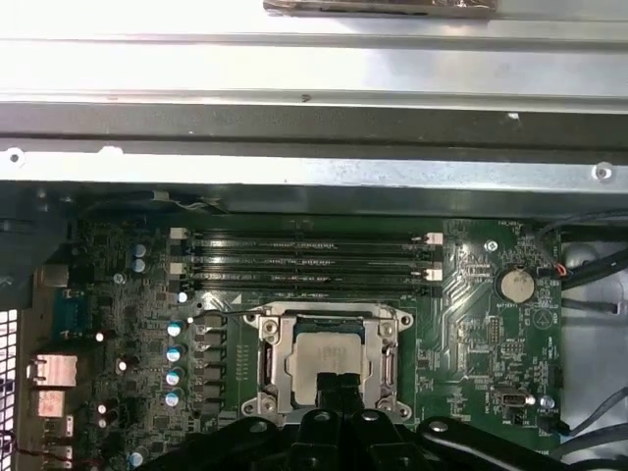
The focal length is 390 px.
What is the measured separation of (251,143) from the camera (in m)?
0.09

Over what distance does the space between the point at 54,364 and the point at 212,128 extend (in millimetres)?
190

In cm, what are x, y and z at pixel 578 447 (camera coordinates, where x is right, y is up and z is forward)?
(14.3, -11.2, 20.7)

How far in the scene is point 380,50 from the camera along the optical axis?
0.876ft

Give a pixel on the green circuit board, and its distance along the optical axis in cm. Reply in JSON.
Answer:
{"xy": [471, 324], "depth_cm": 23.7}

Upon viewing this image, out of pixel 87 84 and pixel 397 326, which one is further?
pixel 87 84

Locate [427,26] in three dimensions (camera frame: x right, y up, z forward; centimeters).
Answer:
(8.0, 14.7, 26.7)

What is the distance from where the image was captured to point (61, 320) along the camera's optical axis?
0.23 metres

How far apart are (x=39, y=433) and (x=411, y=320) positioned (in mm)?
222

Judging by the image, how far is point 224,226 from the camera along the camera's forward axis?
0.782ft

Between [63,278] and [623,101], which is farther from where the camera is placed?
[623,101]

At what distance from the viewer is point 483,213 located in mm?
216

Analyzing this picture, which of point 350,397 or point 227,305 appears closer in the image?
point 350,397

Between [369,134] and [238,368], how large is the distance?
18.7cm

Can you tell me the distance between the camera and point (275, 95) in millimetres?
268

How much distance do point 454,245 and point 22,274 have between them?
0.23 metres

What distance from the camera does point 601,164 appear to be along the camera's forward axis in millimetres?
90

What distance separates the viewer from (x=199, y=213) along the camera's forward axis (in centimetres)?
23.8
